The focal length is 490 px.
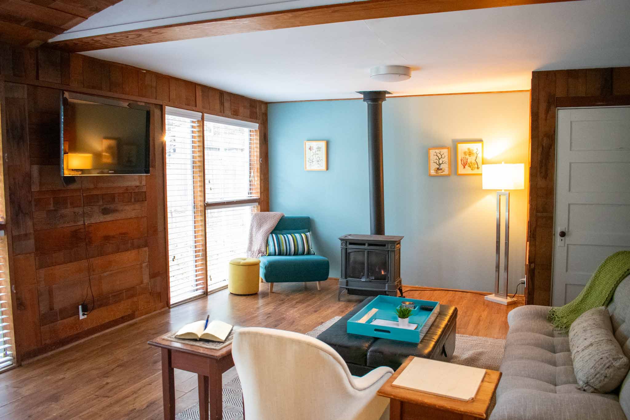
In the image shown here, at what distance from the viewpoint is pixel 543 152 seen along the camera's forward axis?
14.9 ft

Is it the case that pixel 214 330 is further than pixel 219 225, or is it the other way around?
pixel 219 225

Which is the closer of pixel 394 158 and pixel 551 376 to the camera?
pixel 551 376

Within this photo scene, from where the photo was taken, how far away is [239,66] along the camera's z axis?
169 inches

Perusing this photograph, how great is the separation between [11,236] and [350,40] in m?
2.73

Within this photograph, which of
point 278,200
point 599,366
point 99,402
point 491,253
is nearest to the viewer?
point 599,366

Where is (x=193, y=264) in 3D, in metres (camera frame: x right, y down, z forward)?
(-1.32, 0.58, 5.29)

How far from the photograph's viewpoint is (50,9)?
9.64ft

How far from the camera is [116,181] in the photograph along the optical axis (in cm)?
426

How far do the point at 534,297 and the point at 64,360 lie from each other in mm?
4063

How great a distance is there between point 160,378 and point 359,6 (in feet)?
8.60

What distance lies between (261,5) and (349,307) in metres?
3.21

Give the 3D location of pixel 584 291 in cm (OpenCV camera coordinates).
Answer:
(181, 54, 328)

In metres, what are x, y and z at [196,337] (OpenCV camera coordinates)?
(-0.58, 0.62, 2.39)

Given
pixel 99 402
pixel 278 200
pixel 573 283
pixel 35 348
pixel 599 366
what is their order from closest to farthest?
pixel 599 366
pixel 99 402
pixel 35 348
pixel 573 283
pixel 278 200

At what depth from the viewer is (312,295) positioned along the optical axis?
18.0 ft

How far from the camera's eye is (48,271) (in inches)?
144

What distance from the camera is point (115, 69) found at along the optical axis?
421cm

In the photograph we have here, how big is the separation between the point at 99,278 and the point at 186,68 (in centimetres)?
198

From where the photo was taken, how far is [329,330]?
10.6ft

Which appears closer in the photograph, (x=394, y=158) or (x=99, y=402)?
(x=99, y=402)

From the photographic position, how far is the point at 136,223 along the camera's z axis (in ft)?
14.7

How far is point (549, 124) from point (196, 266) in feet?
12.5
